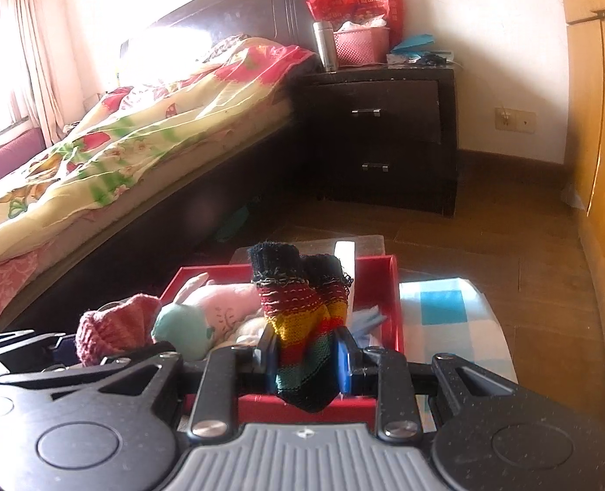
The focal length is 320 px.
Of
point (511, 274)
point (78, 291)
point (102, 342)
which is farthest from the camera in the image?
point (511, 274)

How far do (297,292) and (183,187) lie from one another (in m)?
0.69

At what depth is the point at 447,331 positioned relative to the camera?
329 millimetres

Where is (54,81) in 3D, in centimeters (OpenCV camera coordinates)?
(-213.6, -144.3, 192.5)

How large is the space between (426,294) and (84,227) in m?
0.60

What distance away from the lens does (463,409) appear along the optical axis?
0.06 meters

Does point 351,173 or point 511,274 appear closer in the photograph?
point 511,274

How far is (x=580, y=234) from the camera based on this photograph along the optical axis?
2.438 feet

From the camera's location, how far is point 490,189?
1.08 meters

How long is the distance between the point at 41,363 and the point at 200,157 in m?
0.69

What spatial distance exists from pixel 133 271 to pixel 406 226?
0.78m

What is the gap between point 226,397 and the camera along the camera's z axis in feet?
0.22

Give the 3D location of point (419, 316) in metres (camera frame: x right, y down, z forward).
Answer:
(0.136, 0.082, 0.357)

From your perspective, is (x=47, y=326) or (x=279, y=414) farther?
(x=47, y=326)

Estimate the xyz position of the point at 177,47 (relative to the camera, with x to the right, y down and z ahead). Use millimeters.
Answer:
(-682, -1090, 1449)

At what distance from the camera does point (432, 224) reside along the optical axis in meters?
0.97

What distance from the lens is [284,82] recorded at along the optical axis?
3.176ft

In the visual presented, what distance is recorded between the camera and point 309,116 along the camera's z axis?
3.408 feet

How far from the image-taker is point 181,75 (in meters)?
1.20

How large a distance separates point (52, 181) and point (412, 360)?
0.80 m

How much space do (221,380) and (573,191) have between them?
48.25 inches

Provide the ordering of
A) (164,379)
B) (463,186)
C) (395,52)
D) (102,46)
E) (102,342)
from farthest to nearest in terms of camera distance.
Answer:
(102,46) > (463,186) > (395,52) > (102,342) > (164,379)
